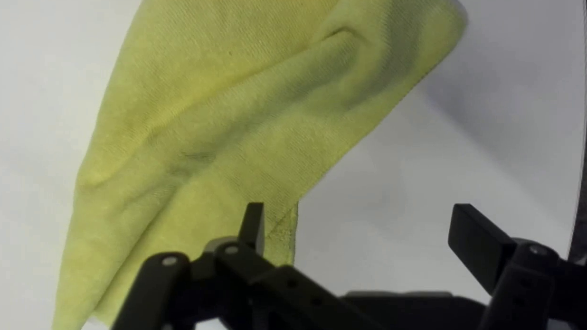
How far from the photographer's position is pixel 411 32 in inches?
8.36

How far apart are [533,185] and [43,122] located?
352 mm

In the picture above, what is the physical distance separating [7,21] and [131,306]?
0.23 m

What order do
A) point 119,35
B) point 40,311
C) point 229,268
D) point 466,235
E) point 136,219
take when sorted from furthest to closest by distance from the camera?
point 40,311, point 136,219, point 119,35, point 466,235, point 229,268

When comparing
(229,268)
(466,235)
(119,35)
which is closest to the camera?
(229,268)

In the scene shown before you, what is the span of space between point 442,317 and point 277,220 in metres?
0.18

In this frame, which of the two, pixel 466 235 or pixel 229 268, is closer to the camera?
pixel 229 268

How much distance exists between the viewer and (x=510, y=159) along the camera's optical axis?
0.808ft

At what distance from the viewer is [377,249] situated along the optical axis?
274 mm

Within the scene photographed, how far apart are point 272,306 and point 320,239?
18.8cm

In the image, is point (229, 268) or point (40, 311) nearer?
point (229, 268)

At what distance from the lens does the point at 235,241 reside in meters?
0.12

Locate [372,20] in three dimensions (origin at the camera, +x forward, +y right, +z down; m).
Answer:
(0.202, 0.046, -0.084)

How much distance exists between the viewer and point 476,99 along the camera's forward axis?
0.23m

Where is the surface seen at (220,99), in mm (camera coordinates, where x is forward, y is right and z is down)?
(223, -47, -42)

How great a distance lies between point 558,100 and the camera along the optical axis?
0.23m

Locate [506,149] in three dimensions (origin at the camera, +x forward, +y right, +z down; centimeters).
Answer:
(24.4, 14.8, -1.1)

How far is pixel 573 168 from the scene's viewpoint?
0.812 feet

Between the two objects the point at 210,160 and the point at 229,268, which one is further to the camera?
the point at 210,160

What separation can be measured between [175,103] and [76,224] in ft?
0.41

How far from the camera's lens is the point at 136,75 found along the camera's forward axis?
21.8 centimetres

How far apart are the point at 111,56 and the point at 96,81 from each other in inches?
0.82

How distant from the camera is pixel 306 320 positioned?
0.259ft
